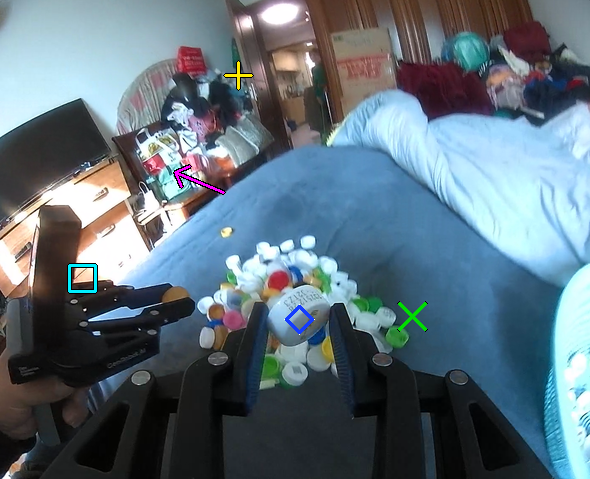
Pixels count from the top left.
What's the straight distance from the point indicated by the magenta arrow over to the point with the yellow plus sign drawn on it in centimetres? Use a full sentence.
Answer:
The real-world distance between the point indicated by the magenta arrow and the point with the yellow plus sign drawn on it is approximately 131 centimeters.
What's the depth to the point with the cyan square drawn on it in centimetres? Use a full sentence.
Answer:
The z-distance from the camera to the point with the cyan square drawn on it is 89 centimeters.
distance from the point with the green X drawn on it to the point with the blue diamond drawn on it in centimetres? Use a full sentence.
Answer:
Measured in 3D, the distance from the point with the green X drawn on it to the point with the blue diamond drawn on it is 30 centimeters.
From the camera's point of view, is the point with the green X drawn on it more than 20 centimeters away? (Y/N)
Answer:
Y
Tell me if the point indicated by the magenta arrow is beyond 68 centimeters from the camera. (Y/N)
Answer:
Y
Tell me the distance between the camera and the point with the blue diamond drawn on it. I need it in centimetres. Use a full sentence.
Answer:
The camera is separated from the point with the blue diamond drawn on it by 11 centimeters.
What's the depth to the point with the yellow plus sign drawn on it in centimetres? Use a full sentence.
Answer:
The camera sees the point with the yellow plus sign drawn on it at a depth of 206 centimeters.
